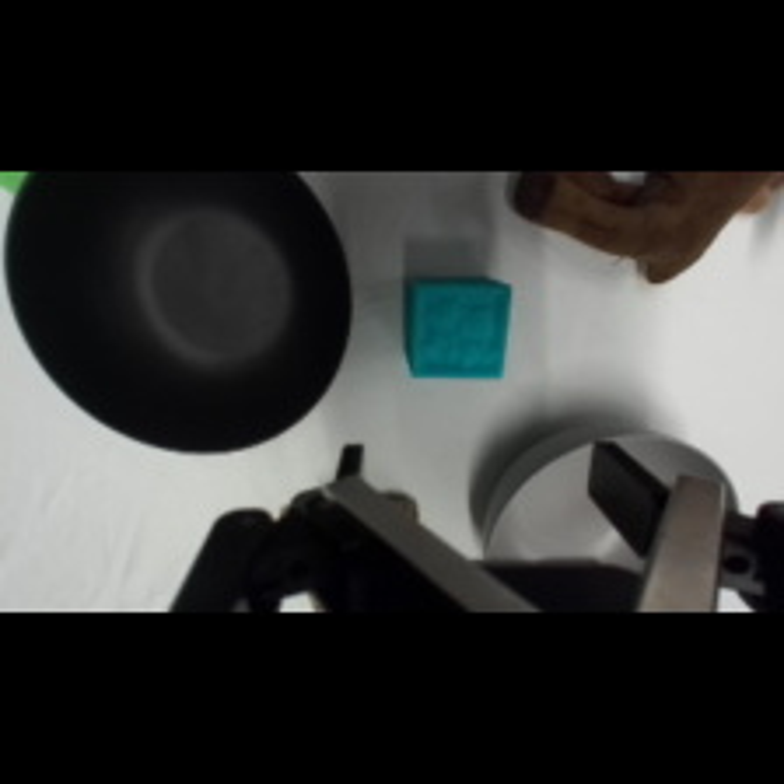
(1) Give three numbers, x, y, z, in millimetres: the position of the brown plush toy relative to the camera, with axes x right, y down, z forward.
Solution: (157, -99, 243)
